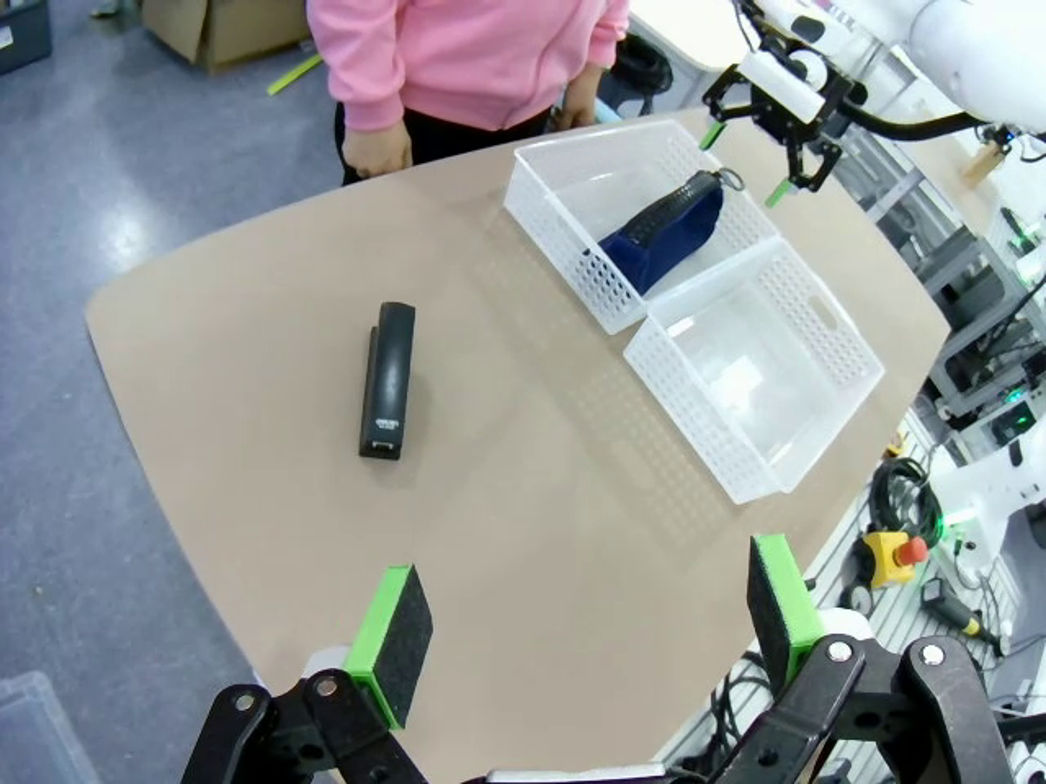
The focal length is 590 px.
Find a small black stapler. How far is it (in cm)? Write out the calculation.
Pixel: (383, 423)
Endpoints: (379, 458), (395, 302)
Size in pixels = √((395 − 379)² + (458 − 302)²) = 157 px
True size ≈ 12.1 cm
Distance = focal length × true size / size in pixels = 590 × 12.1 / 157 = 45.5 cm
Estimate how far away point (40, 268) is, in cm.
125.3
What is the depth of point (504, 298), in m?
0.57
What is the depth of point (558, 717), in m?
0.41
